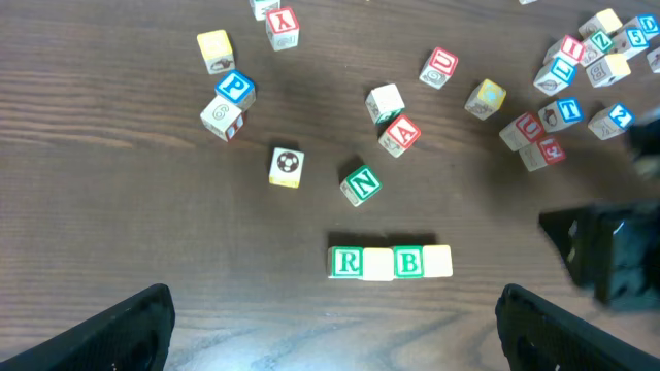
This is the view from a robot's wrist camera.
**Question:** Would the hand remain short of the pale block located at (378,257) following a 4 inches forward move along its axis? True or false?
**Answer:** True.

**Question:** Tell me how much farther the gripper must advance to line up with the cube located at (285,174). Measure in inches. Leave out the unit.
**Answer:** 8.9

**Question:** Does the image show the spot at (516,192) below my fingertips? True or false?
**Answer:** False.

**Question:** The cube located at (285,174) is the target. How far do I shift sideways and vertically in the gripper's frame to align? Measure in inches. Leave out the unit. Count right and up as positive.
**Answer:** -1.8, -2.4

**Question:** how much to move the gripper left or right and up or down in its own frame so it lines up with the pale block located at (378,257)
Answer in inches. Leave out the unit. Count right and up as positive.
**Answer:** 1.8, -5.2

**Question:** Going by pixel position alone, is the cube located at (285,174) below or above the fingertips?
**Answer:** Above.

